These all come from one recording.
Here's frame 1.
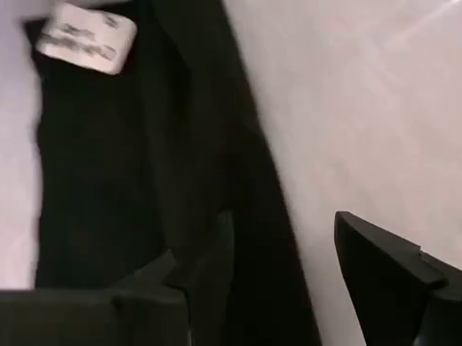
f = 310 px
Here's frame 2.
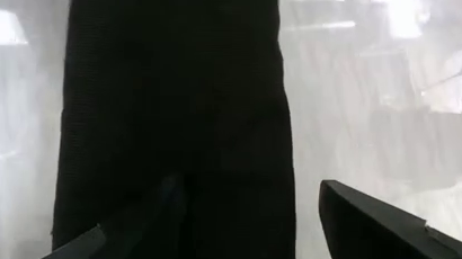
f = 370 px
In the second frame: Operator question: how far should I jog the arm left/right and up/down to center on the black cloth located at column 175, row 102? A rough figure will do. 1in to the left and 1in up to line up with the black cloth located at column 175, row 102.
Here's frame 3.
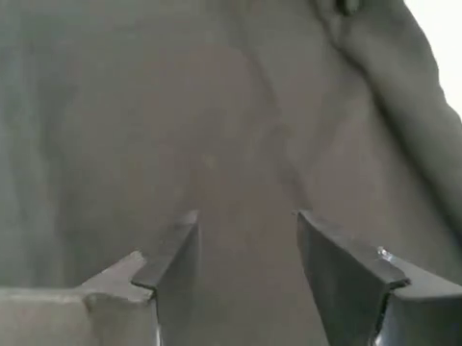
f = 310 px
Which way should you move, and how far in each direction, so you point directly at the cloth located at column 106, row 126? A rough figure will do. The offset is 3in to the left and 1in up.
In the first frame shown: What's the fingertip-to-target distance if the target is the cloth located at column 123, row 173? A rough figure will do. That's about 4in.
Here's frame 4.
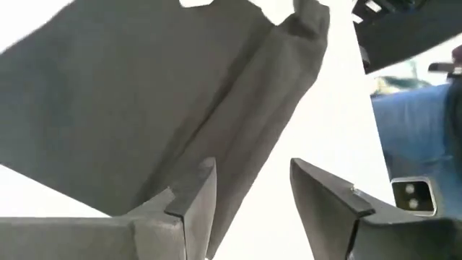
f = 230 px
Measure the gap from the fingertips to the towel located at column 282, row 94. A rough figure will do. Close to 5in.
